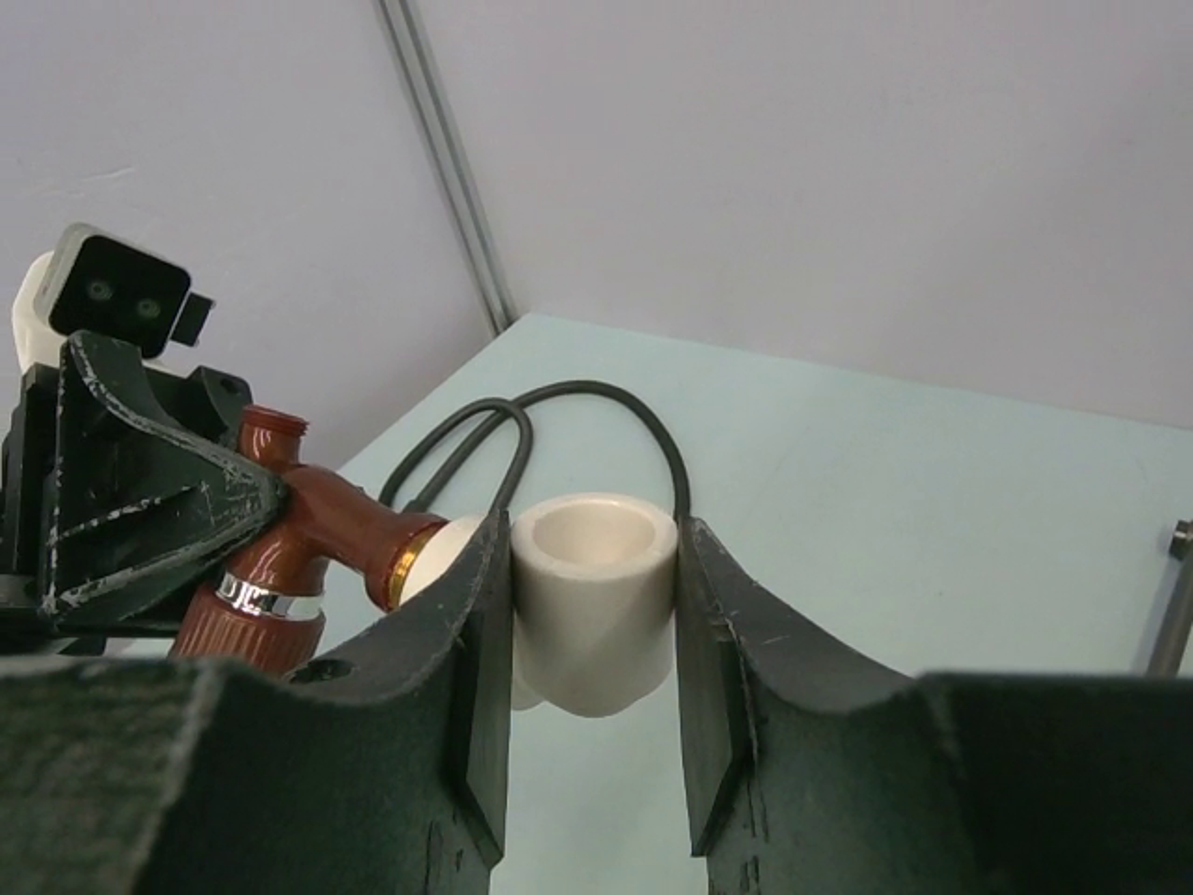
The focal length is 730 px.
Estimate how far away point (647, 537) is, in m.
0.145
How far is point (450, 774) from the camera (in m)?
0.077
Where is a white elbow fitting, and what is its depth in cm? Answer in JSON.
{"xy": [589, 597], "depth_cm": 12.7}
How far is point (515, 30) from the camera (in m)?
0.686
